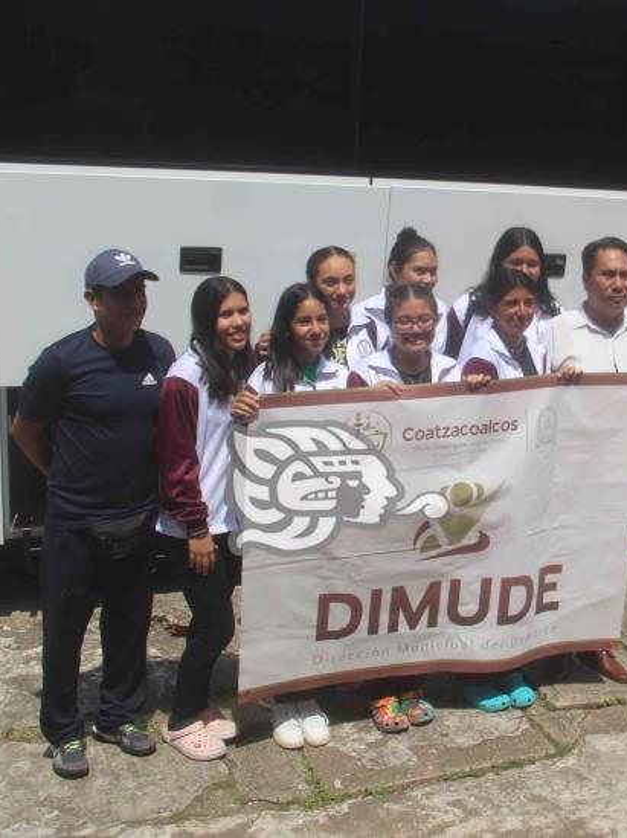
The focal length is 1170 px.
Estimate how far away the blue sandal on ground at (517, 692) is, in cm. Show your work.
Opposite edges: (509, 672), (528, 708)
True size ≈ 16.1 cm
Size in pixels = √((528 - 509)² + (708 - 672)²) = 41 px
Distance = focal length · true size / size in pixels = 1170 · 16.1 / 41 = 459.4 cm
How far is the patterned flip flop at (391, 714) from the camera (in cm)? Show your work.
Opposite edges: (382, 697), (397, 733)
True size ≈ 14.7 cm
Size in pixels = √((397 - 382)² + (733 - 697)²) = 39 px
Distance = focal length · true size / size in pixels = 1170 · 14.7 / 39 = 441.0 cm
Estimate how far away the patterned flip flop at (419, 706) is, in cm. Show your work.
Opposite edges: (408, 692), (427, 724)
True size ≈ 14.4 cm
Size in pixels = √((427 - 408)² + (724 - 692)²) = 37 px
Distance = focal length · true size / size in pixels = 1170 · 14.4 / 37 = 455.4 cm
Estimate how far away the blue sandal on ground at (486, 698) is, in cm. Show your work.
Opposite edges: (466, 697), (510, 697)
True size ≈ 17.4 cm
Size in pixels = 510 - 466 = 44 px
Distance = focal length · true size / size in pixels = 1170 · 17.4 / 44 = 462.7 cm
